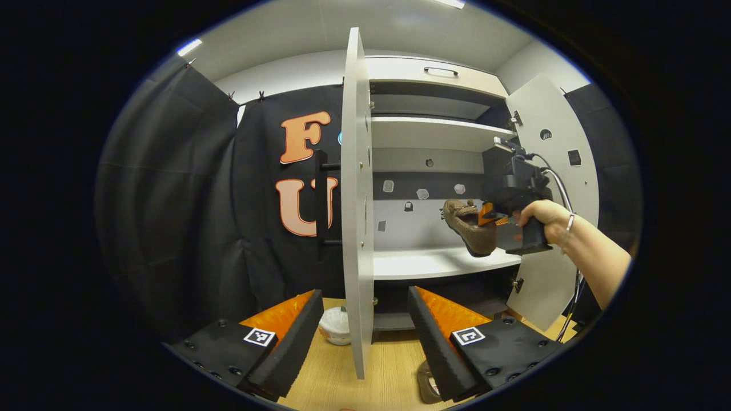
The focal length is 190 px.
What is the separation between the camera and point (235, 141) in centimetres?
87.6

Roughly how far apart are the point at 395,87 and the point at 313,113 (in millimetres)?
618

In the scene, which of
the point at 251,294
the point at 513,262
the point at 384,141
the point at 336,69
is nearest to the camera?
the point at 513,262

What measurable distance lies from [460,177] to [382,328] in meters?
0.689

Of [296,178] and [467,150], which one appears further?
[296,178]

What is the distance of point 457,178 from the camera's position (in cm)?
68.0

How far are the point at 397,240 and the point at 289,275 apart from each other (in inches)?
25.48

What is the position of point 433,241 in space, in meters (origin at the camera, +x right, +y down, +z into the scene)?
(0.284, 0.161, 0.700)

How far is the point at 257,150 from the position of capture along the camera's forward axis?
0.897 m

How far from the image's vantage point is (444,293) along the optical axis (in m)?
0.567

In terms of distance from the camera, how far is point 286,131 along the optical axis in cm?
91.6

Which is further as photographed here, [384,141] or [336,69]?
[336,69]

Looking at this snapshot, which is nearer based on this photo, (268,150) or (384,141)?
(384,141)

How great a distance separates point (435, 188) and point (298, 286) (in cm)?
90.4

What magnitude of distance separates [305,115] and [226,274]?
1.108m

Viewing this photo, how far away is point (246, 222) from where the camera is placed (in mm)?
848

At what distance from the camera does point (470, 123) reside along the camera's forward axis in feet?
1.428

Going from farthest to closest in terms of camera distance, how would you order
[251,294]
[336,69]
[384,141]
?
[336,69] > [251,294] > [384,141]

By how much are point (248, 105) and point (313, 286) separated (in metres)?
1.435

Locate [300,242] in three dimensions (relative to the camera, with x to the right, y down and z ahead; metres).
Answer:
(-0.331, 0.211, 0.897)

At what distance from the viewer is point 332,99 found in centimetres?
92.2

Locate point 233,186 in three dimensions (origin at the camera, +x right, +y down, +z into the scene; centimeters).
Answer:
(-74.4, -12.9, 84.6)

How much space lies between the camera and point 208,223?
65.5 centimetres
